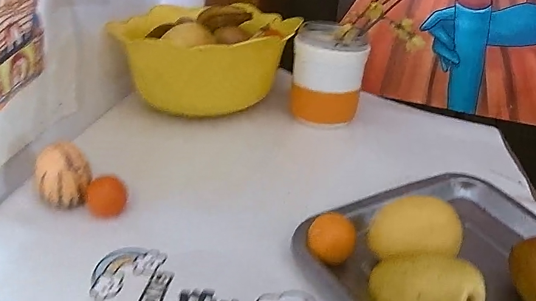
Relative to the yellow pear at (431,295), is the camera's pointing error a rightward one?
[1] yes [2] no
Answer:
2
For an arm entering from the left edge of the camera's view, which of the yellow pear or the small orange at (332,232) is first in line?
[1] the yellow pear [2] the small orange
Answer:
2
